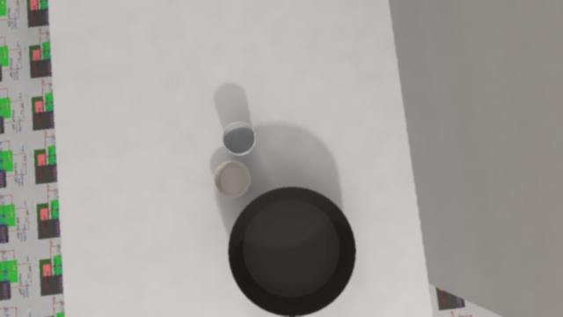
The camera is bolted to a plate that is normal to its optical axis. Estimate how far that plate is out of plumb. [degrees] 83
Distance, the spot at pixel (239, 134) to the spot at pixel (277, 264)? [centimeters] 29.4
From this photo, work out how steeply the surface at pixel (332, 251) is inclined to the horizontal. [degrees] 0
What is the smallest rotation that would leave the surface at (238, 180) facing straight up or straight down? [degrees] 0
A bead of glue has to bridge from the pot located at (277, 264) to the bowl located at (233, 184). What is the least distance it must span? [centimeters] 3.5
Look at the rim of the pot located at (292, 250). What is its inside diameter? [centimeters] 24.6
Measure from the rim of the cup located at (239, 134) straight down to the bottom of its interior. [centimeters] 6.2
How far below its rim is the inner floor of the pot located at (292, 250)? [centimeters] 9.9
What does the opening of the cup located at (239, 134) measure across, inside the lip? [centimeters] 6.6
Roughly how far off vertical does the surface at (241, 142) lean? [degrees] 90
